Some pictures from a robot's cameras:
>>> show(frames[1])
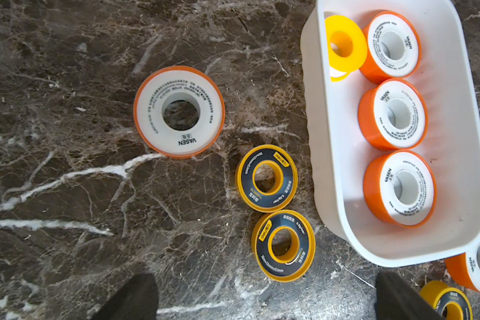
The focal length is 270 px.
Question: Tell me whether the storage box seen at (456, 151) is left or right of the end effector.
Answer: Right.

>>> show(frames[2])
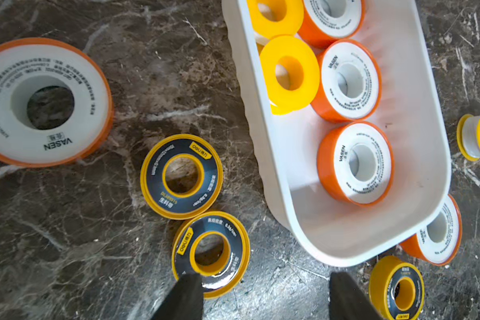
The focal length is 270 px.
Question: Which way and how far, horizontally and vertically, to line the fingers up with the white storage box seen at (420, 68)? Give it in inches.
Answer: Right by 5.2 in and up by 1.2 in.

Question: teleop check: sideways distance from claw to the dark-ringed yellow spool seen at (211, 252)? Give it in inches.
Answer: Left by 1.6 in.

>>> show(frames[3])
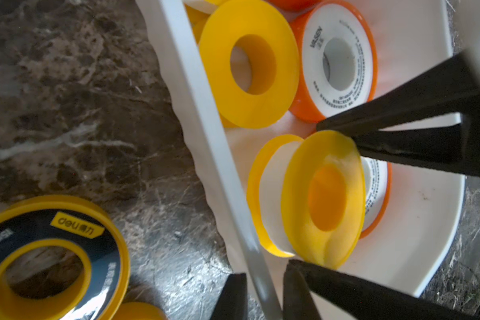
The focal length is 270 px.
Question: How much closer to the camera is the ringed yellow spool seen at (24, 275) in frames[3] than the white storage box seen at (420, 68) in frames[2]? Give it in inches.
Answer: 4.8 in.

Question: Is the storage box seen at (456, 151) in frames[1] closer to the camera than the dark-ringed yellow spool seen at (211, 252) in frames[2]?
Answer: No.

